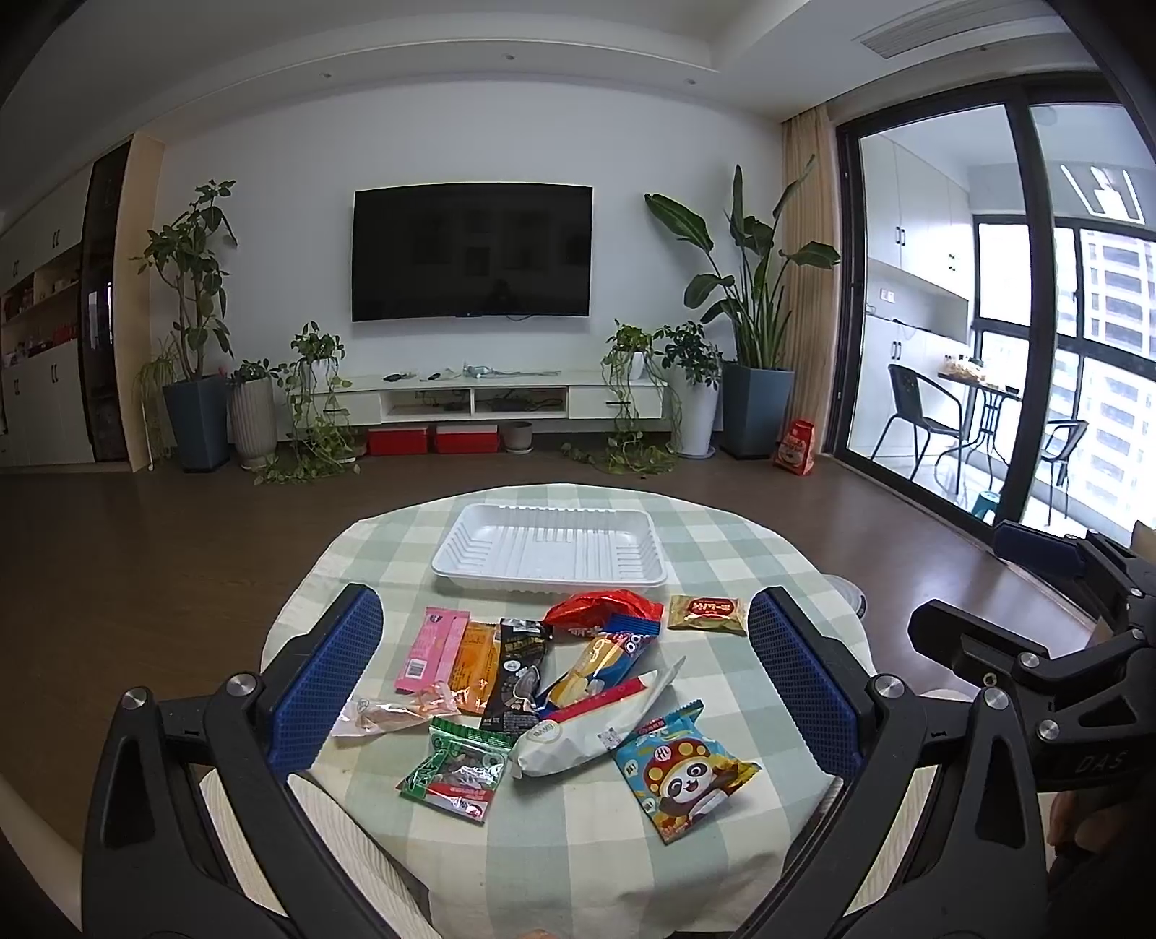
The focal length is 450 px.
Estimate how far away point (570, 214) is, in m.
2.248
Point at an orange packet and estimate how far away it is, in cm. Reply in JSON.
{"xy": [475, 667], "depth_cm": 38.0}
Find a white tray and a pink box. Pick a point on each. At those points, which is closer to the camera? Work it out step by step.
White tray: pixel (540, 549), depth ≈ 60.9 cm
Pink box: pixel (431, 656), depth ≈ 38.3 cm
Depths: 38.3 < 60.9
Closer to the camera: pink box
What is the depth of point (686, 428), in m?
2.457
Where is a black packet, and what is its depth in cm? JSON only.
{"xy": [511, 712], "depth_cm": 31.8}
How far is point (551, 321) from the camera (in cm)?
246.8
